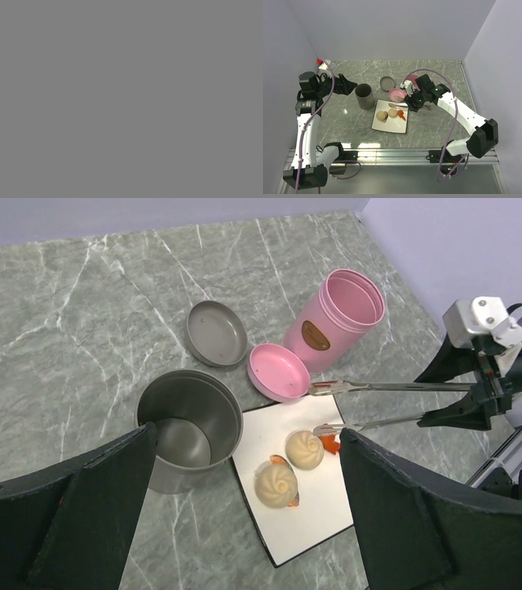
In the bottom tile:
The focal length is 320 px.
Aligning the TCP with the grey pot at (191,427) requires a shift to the left.
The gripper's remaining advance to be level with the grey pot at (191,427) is 0.17 meters.
